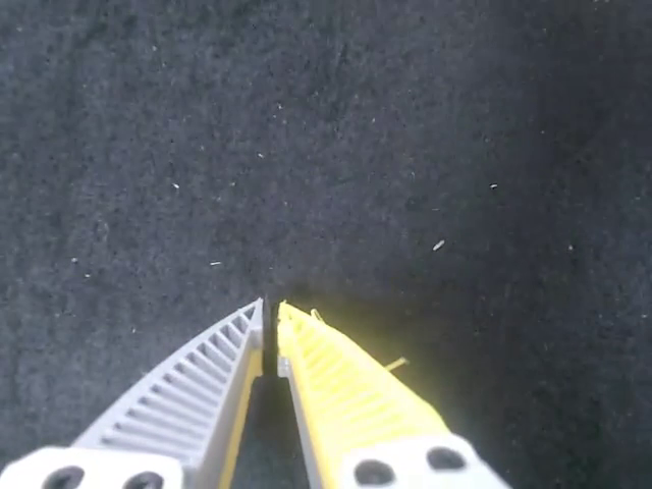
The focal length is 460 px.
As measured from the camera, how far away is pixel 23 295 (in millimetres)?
136

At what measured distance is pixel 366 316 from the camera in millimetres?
136

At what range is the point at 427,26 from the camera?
0.142 metres

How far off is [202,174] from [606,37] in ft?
0.431

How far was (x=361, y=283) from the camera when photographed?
13.7 cm

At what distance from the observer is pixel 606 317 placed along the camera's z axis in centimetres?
13.6

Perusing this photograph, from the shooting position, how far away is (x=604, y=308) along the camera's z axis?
13.7 cm

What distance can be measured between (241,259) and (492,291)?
75mm

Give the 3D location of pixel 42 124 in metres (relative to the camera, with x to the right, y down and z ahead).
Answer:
(-0.082, -0.034, 0.140)

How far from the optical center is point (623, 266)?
0.138 metres

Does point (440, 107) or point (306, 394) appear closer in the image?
point (306, 394)

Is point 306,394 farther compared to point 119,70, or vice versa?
point 119,70

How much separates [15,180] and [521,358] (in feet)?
0.518

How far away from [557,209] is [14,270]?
0.531 ft

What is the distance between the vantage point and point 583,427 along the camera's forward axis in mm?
134

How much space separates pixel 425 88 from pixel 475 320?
0.234 ft

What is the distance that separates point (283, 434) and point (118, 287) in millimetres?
64

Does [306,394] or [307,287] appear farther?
[307,287]

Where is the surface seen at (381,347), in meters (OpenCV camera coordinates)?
(0.020, 0.032, 0.136)

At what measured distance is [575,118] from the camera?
141mm

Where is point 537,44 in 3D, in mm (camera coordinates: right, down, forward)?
(68, -60, 143)
